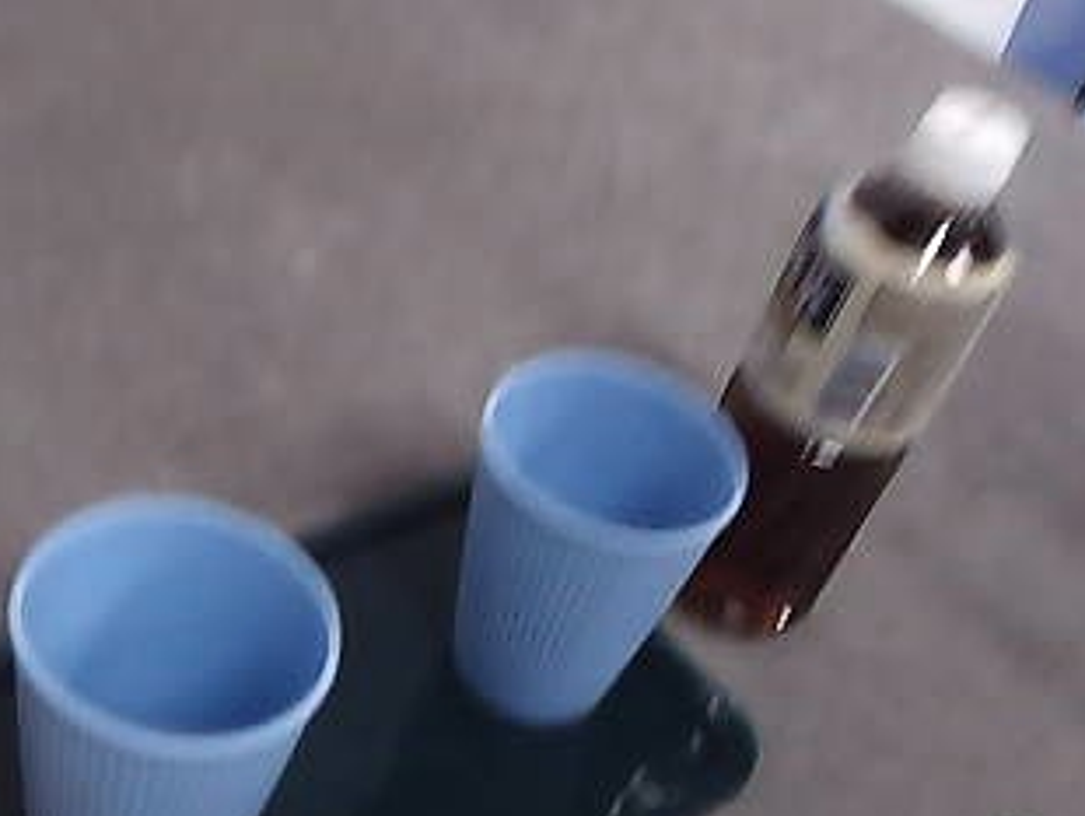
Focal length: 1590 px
The bottle seen at column 897, row 274 is roughly 2.6 inches across.
The photo places the bottle seen at column 897, row 274 at a depth of 19.7 inches.
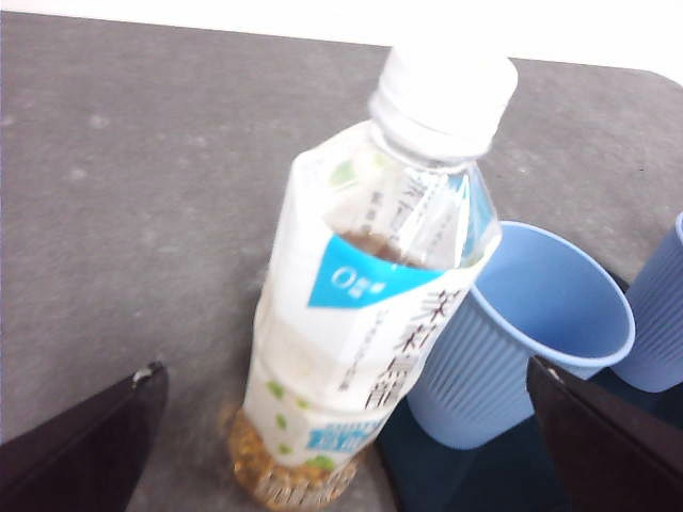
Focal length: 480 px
The white cap is roughly 1.2 inches across.
The photo places the white cap at a depth of 4.4 inches.
